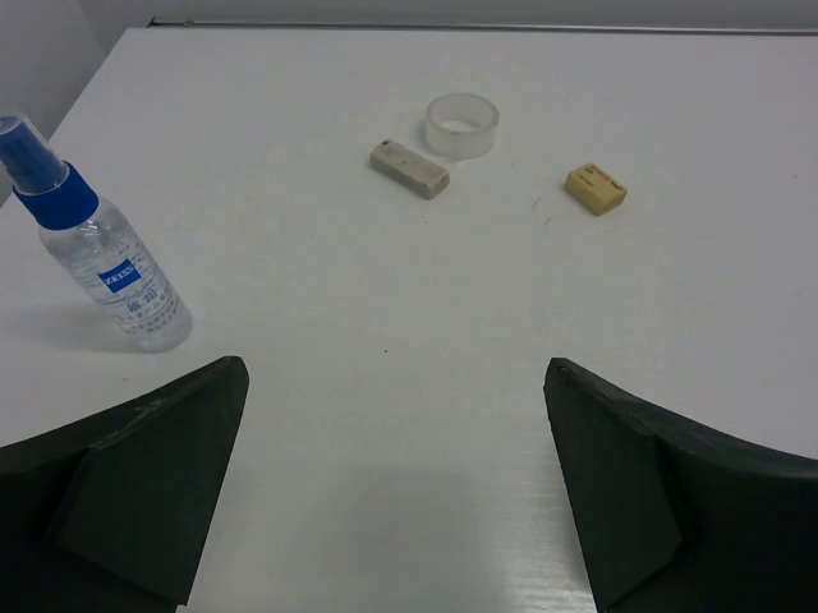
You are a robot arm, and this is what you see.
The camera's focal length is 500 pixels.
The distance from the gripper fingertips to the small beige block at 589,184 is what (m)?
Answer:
The gap from the gripper tips to the small beige block at 589,184 is around 0.219m.
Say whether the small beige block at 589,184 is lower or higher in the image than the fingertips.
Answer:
The small beige block at 589,184 is higher in the image.
